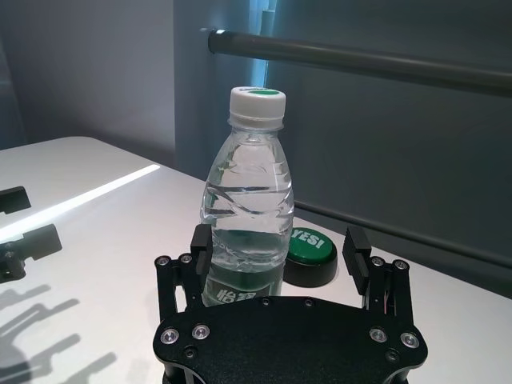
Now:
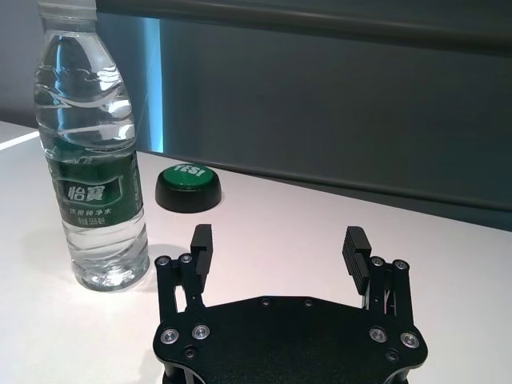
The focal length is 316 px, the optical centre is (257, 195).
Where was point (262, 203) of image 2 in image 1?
hidden
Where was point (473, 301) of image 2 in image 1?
out of view
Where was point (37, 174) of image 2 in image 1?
[156, 215]
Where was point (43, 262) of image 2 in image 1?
hidden
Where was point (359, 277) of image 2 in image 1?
on the gripper
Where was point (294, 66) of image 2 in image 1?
[406, 112]
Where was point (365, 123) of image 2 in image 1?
[484, 180]
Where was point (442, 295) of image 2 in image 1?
out of view
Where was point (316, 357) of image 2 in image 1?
on the gripper
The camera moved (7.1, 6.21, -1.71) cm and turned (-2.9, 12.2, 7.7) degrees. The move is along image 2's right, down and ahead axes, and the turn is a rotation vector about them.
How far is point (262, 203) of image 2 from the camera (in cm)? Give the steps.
Same point in image 1: hidden, so can't triangulate
Depth by eye: about 42.5 cm
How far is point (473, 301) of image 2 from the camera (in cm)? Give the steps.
Same point in image 1: out of view, so can't triangulate
Depth by eye: about 30.1 cm
